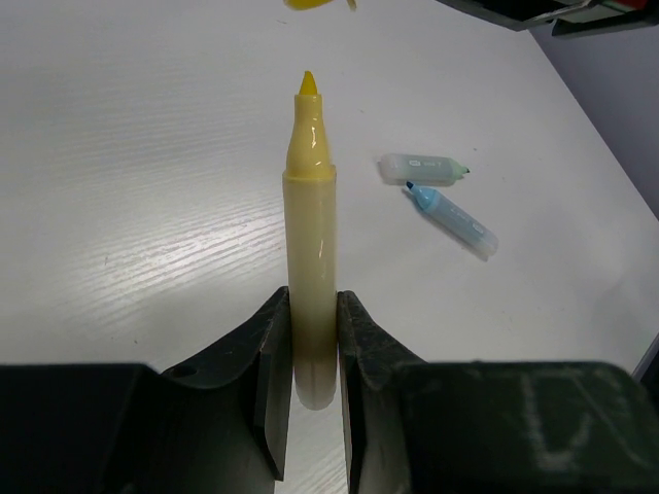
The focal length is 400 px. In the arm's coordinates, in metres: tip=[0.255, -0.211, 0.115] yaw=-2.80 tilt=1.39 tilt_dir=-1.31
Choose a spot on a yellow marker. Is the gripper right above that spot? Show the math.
Yellow marker: pixel (311, 197)
Where the gripper would land: (241, 358)
Offset right in the picture ≈ -0.023 m (measured parallel to the ground, though from here the point appears right of the landing spot)
Offset up in the picture ≈ 0.006 m
Picture right, in the arm's axes = (cos(yaw), sin(yaw)) = (cos(-2.80), sin(-2.80)) = (-0.942, -0.335)
Picture up, in the arm's axes = (-sin(yaw), cos(yaw)) = (0.335, -0.942)
Move = offset right × picture right + offset up × picture up = -0.023 × (-0.942, -0.335) + 0.006 × (0.335, -0.942) = (0.024, 0.002) m
Goal = tip + move = (0.255, -0.211) + (0.024, 0.002) = (0.279, -0.209) m
Distance to move = √(0.024² + 0.002²) = 0.024 m
Lined up (within 0.02 m)? 0.024 ≥ 0.02, so no
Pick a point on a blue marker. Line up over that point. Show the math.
Blue marker: pixel (453, 218)
Where the gripper would land: (241, 358)
Offset right in the picture ≈ 0.170 m
Offset up in the picture ≈ 0.135 m
Picture right, in the arm's axes = (cos(yaw), sin(yaw)) = (cos(-2.80), sin(-2.80)) = (-0.942, -0.335)
Picture up, in the arm's axes = (-sin(yaw), cos(yaw)) = (0.335, -0.942)
Move = offset right × picture right + offset up × picture up = 0.170 × (-0.942, -0.335) + 0.135 × (0.335, -0.942) = (-0.115, -0.184) m
Goal = tip + move = (0.255, -0.211) + (-0.115, -0.184) = (0.140, -0.395) m
Distance to move = √((-0.115)² + (-0.184)²) = 0.217 m
Already lined up (within 0.02 m)? 0.217 ≥ 0.02, so no
